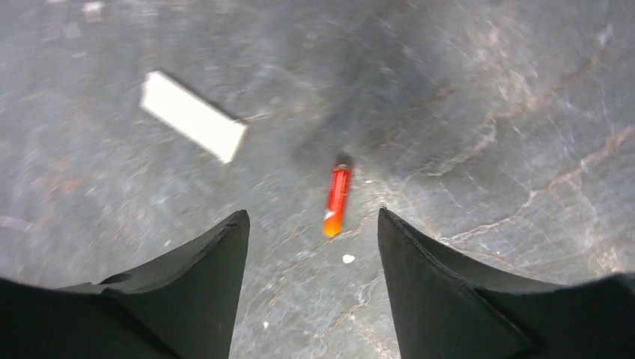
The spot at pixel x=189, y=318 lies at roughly 3.1 inches from the camera.
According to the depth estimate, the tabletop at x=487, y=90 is 5.5 inches from the camera.
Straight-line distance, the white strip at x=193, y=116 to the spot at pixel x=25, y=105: 5.3 inches.
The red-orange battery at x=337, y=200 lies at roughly 7.0 inches from the camera.
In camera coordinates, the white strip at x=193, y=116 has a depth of 7.3 inches.
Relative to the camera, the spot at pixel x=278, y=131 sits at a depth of 7.0 inches.
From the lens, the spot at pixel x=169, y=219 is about 9.0 inches away.
